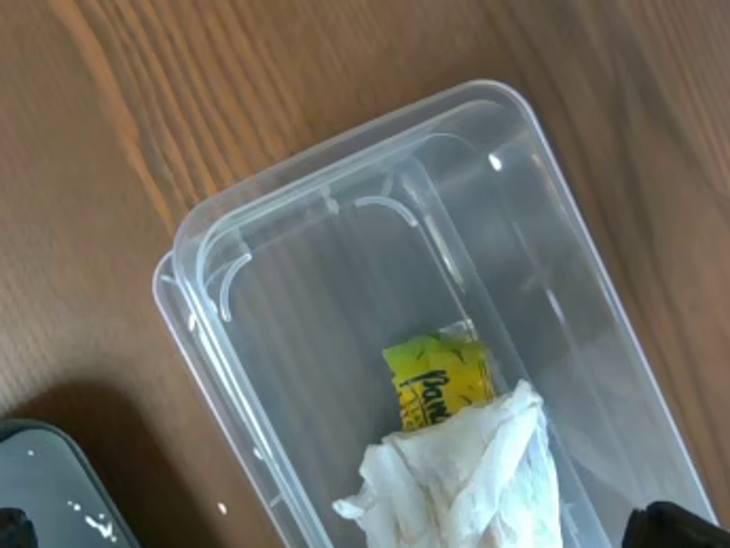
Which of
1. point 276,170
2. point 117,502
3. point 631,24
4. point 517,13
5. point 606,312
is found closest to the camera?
point 606,312

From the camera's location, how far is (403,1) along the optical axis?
0.35 m

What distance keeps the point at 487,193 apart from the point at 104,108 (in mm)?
170

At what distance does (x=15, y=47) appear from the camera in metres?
0.29

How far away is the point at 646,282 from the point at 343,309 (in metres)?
0.18

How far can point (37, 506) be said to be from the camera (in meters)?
0.27

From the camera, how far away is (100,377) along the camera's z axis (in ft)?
0.95

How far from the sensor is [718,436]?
394 mm

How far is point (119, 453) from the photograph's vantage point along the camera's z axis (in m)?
0.29

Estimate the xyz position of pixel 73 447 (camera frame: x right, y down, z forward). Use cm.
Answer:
(-12.2, 7.2, 27.7)

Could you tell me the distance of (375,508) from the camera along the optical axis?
11.62 inches

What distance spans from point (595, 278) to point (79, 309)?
210 millimetres

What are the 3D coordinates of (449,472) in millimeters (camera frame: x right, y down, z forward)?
(36, 86, 295)

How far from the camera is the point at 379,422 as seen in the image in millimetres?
327

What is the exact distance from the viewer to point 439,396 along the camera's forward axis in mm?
311

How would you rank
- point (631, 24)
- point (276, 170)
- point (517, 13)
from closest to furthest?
point (276, 170), point (517, 13), point (631, 24)

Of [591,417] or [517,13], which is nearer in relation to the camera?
[591,417]

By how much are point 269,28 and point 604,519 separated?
0.974 feet

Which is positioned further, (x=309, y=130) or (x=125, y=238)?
(x=309, y=130)

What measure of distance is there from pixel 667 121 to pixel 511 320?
0.525 feet

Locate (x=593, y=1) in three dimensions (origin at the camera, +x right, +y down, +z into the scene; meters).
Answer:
(0.125, -0.150, 0.389)

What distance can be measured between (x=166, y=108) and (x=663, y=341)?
28.9 centimetres

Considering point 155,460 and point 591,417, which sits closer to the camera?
point 155,460
